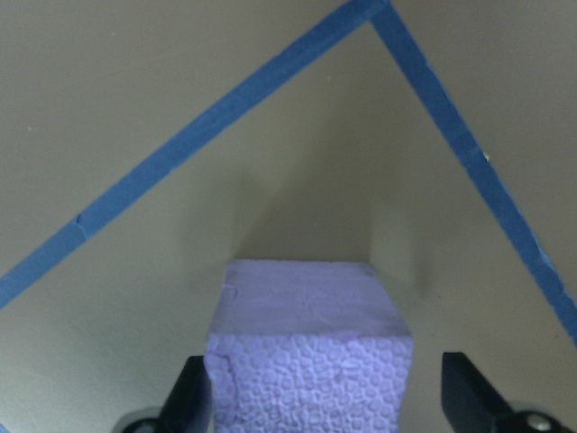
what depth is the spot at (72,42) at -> About 152 millimeters.
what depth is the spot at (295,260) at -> About 176 millimeters.
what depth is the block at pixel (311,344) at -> About 118 millimeters.
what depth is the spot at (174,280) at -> About 176 millimeters.
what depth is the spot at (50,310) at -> About 176 millimeters.
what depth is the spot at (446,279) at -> About 182 millimeters.
